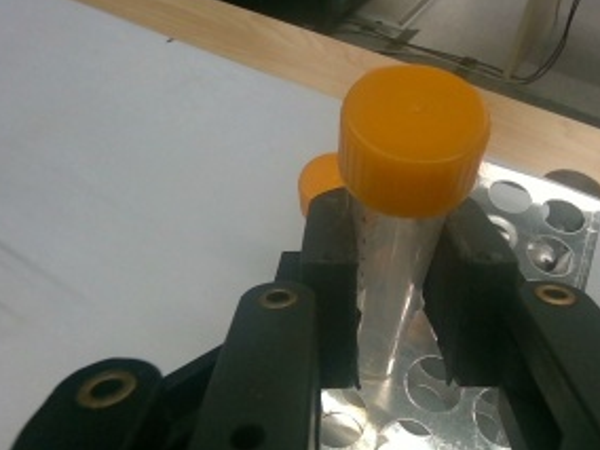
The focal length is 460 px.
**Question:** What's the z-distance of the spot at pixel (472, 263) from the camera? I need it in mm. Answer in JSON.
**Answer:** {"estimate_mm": 69}

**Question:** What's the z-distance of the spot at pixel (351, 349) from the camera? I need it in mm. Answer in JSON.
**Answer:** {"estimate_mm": 76}

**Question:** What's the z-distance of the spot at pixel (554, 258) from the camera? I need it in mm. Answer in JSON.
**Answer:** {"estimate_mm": 172}

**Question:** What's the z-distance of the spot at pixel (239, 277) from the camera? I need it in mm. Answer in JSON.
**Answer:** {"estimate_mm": 263}

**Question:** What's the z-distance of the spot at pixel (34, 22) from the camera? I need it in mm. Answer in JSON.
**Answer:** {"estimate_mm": 437}

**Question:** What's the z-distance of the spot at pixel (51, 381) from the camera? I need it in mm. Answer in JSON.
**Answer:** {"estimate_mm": 235}

